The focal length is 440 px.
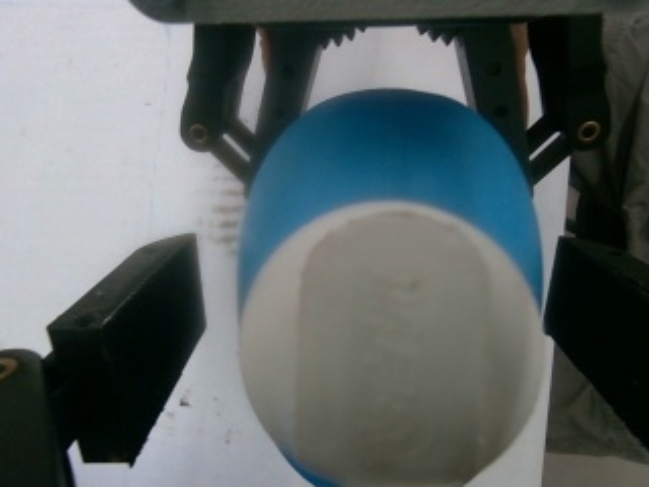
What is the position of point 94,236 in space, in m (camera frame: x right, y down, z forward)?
(-0.177, -0.005, 0.341)

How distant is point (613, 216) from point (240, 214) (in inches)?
15.25

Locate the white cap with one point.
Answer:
[392,335]

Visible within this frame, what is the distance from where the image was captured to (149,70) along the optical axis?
1.124ft

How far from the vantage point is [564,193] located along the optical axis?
307 millimetres

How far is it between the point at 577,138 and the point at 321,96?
258 millimetres

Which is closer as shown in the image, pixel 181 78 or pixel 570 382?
pixel 181 78

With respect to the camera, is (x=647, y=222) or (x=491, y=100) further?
(x=647, y=222)

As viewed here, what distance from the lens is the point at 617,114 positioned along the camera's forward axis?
43.1 cm

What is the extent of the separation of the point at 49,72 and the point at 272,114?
34.8 centimetres

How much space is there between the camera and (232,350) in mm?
325

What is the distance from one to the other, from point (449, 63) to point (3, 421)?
32.9 cm

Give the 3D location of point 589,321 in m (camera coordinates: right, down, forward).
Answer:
(0.058, 0.017, 0.095)

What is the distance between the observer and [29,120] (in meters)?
0.35

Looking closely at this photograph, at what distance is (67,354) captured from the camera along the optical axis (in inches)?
3.05

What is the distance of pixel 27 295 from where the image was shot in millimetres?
345

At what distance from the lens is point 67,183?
0.34 meters

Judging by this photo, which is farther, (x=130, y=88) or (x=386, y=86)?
(x=130, y=88)
